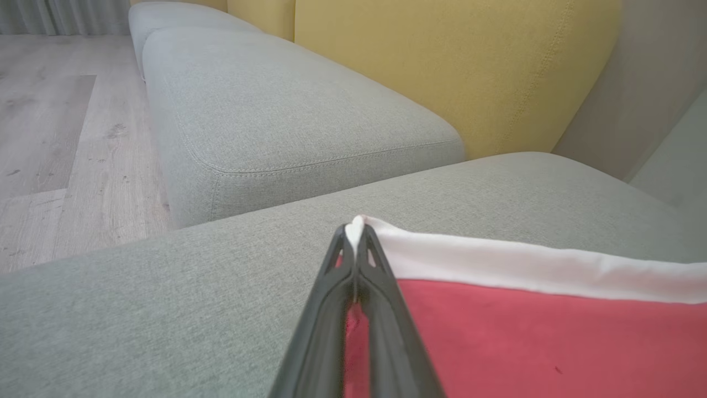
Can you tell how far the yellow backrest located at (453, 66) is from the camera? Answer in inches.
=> About 25 in
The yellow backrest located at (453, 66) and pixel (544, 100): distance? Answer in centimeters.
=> About 21 cm
